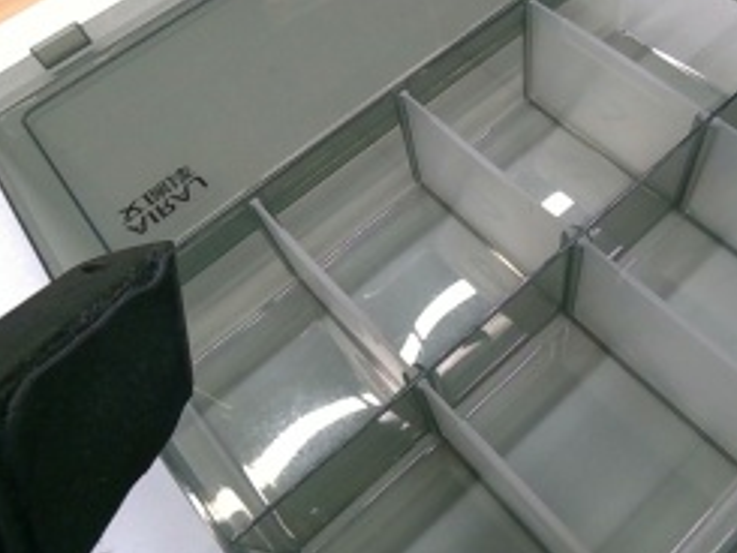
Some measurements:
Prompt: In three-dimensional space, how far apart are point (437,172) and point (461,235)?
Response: 2.1 cm

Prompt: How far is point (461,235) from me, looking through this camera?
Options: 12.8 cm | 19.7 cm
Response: 19.7 cm

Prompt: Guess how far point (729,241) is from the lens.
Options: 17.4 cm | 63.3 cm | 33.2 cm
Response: 17.4 cm

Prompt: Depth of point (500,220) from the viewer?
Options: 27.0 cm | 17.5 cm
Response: 17.5 cm

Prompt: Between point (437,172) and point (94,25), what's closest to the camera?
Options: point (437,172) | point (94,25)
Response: point (437,172)

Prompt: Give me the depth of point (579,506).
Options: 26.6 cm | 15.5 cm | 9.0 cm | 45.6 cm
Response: 15.5 cm

